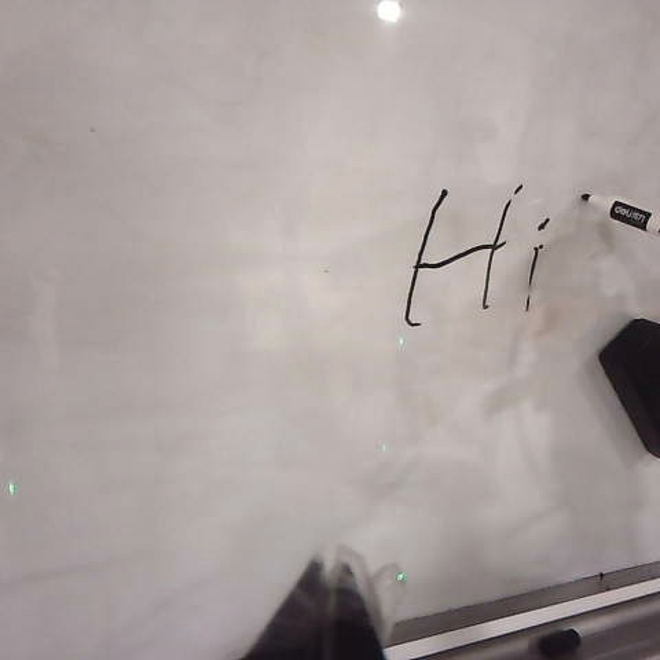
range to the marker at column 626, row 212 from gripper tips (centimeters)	36.9
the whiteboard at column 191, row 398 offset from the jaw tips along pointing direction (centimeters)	22.7
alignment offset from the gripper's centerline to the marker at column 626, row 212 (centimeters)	16.1 right, then 4.9 down
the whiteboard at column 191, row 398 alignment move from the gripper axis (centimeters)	10.3 left, then 12.6 down
